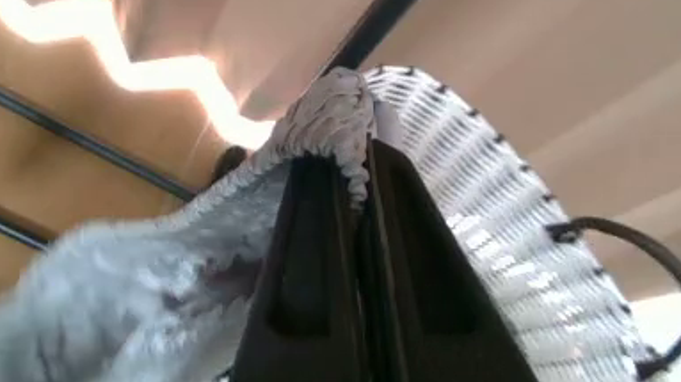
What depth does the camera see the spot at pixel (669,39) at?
69.5 centimetres
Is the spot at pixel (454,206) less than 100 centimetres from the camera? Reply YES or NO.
YES
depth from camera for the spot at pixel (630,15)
67.5 centimetres
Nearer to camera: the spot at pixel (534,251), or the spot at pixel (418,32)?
The spot at pixel (534,251)
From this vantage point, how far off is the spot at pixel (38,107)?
76.9 centimetres
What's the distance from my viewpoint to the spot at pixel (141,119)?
83.3 centimetres
